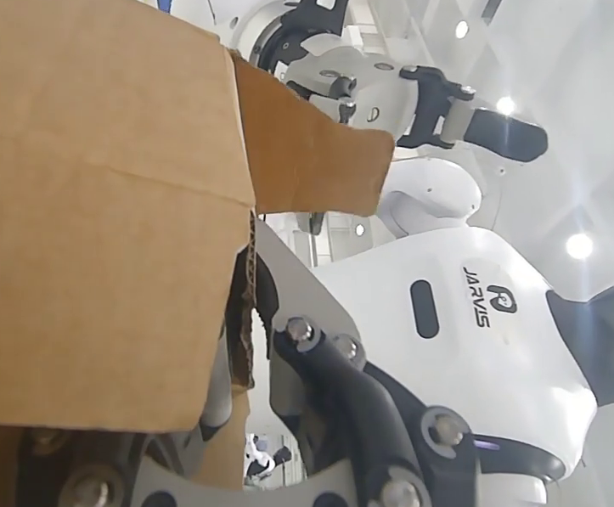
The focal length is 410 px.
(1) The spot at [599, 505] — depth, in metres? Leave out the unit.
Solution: 4.155
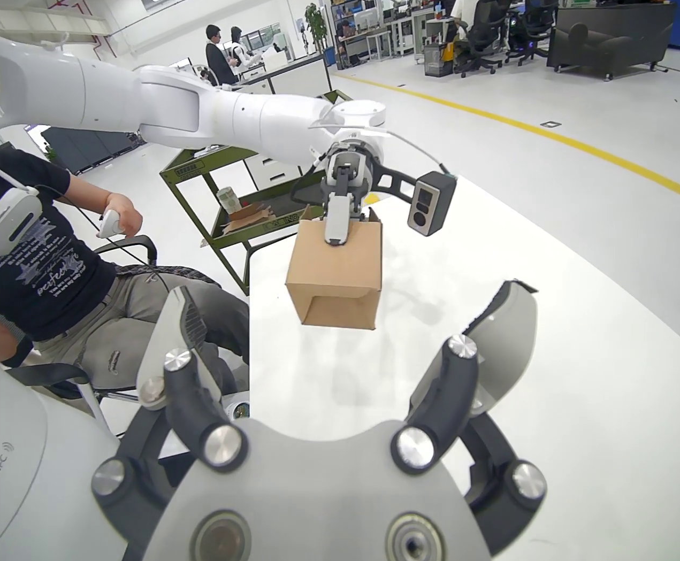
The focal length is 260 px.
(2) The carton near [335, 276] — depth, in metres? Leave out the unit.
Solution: 0.218
